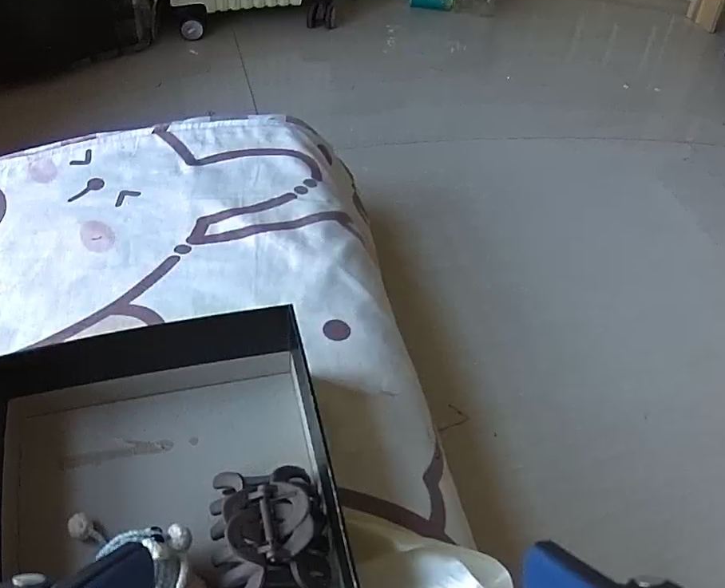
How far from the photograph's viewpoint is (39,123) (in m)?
0.93

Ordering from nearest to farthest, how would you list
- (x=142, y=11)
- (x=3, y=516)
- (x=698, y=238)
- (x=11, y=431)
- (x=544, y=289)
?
(x=3, y=516)
(x=11, y=431)
(x=544, y=289)
(x=698, y=238)
(x=142, y=11)

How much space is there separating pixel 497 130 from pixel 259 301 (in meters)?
0.66

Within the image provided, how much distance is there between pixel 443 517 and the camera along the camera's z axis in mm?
347

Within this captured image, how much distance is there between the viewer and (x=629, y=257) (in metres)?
0.77

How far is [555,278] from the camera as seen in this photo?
0.72 metres

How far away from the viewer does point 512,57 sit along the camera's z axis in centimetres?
117.2

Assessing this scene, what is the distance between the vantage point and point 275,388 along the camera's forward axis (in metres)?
0.38

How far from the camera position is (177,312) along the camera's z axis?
16.70 inches

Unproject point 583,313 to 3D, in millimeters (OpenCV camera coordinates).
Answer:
(267, 16, 689)

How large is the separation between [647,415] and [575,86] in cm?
76.7

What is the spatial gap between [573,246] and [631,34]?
102.5cm

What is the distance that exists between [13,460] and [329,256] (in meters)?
0.28

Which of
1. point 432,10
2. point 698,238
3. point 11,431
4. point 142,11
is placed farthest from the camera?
point 432,10

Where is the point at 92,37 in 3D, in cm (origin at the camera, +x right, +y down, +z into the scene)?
(-52.4, -53.6, 102.8)

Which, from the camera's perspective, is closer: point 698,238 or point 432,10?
point 698,238

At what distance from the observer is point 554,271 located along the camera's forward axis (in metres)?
0.73

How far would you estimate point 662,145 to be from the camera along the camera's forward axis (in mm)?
1001

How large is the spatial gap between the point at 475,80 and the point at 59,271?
867mm

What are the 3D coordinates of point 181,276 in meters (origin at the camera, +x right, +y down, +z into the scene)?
(-0.140, -0.016, 0.449)

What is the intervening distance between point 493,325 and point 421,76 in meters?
0.60

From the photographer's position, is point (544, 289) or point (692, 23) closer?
point (544, 289)

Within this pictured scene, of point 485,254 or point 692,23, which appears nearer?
point 485,254
